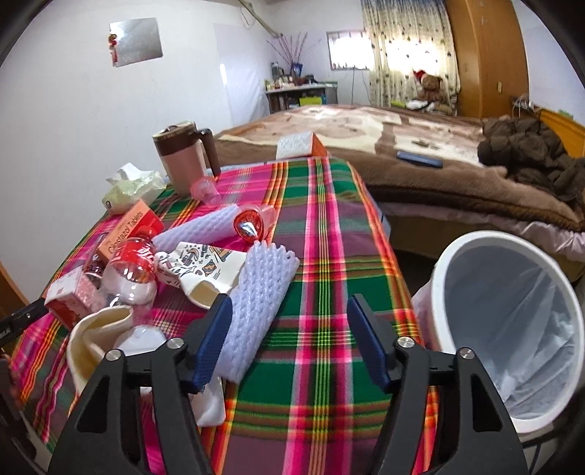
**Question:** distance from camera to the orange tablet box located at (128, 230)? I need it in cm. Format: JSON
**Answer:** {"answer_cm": 23.4}

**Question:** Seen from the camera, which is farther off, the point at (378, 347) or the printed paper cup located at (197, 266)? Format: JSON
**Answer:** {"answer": "printed paper cup located at (197, 266)"}

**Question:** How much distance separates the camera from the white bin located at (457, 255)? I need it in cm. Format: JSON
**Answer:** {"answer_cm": 18.8}

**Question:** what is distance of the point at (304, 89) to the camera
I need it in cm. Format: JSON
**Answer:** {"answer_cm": 204.7}

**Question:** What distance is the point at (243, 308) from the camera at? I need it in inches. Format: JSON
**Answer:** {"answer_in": 5.8}

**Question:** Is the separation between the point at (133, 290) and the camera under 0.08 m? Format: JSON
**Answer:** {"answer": false}

